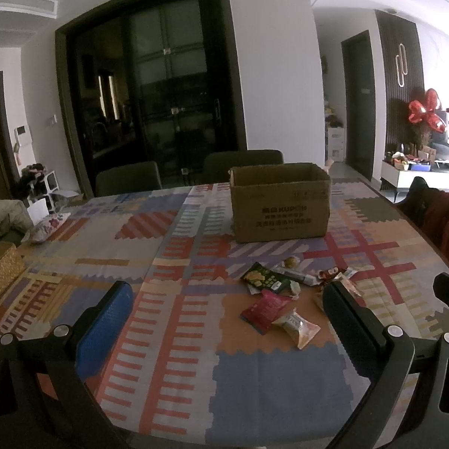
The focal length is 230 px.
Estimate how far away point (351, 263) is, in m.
0.441
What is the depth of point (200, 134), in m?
1.690
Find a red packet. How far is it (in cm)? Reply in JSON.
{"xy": [260, 315], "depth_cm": 34.7}
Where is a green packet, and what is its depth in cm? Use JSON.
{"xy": [258, 276], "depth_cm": 42.7}
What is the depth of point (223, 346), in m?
0.320
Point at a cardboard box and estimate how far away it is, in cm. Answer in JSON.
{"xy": [279, 202], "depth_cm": 49.8}
